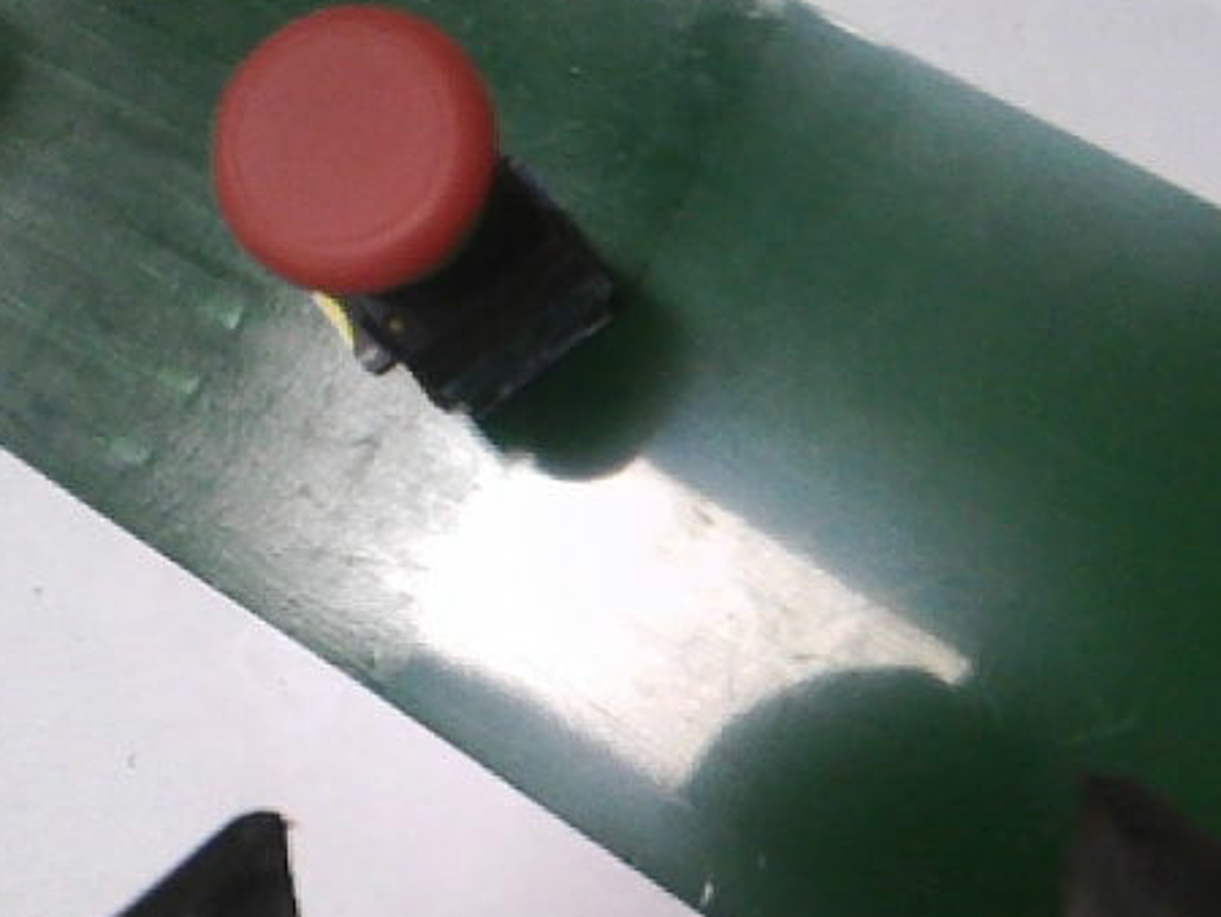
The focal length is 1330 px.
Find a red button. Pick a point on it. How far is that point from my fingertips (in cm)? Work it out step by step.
Where the fingertips would meet: pixel (704, 902), depth ~ 11.7 cm
Red button: pixel (356, 131), depth ~ 17.0 cm
Forward = object depth - fingertip depth = 17.0 - 11.7 = 5.3 cm
Right of the fingertips ~ -4.3 cm
Down from the fingertips ~ -8.3 cm
Straight-line distance = sqrt(forward**2 + right**2 + down**2) = sqrt(5.3**2 + (-4.3)**2 + (-8.3)**2) = 10.7 cm
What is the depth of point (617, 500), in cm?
24.0
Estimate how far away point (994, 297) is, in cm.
23.4
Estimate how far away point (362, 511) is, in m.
0.246
